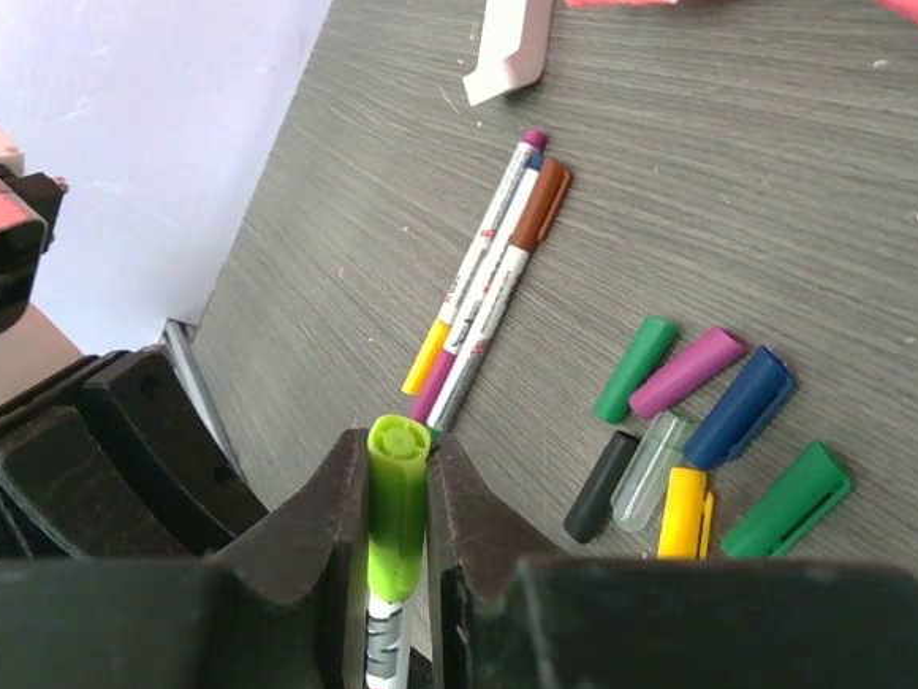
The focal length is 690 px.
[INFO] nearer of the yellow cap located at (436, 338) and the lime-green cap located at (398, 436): lime-green cap
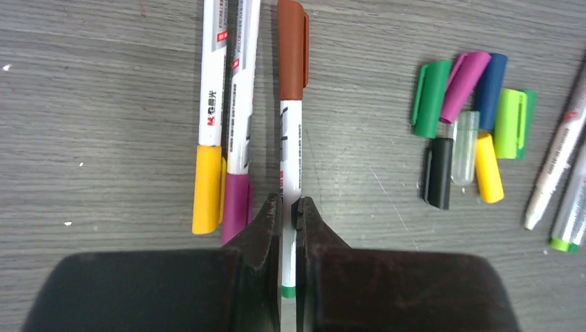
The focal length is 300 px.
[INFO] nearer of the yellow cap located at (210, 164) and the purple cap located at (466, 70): yellow cap
